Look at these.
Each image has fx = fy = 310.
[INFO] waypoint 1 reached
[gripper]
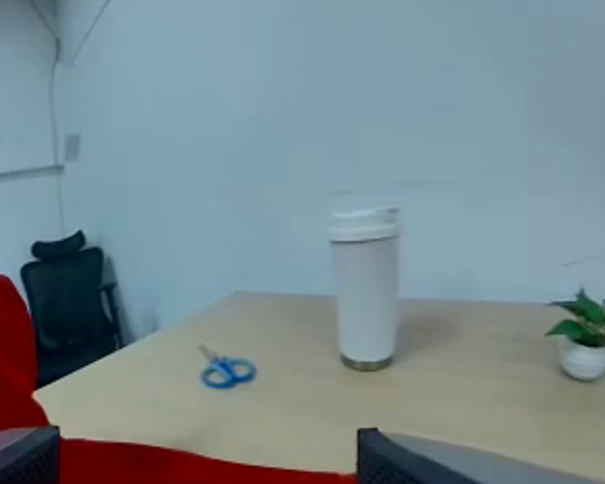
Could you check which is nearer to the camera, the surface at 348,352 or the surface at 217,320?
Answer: surface at 348,352
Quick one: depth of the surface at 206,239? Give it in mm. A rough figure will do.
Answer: 1086
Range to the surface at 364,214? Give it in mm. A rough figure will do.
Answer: 365
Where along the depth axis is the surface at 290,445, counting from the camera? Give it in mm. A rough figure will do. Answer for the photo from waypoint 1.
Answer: 263
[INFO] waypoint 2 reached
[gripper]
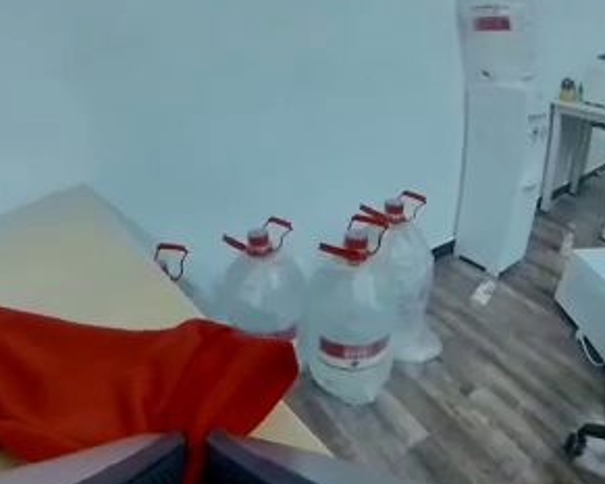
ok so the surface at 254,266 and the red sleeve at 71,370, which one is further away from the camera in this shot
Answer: surface at 254,266
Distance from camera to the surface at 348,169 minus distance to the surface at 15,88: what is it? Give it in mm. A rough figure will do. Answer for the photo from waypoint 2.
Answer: 637
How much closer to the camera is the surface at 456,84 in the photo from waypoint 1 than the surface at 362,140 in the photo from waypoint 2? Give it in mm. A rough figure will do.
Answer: 554
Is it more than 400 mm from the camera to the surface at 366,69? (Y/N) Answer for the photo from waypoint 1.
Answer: Y
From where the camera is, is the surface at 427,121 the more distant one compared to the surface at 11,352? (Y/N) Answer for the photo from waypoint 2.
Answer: Y
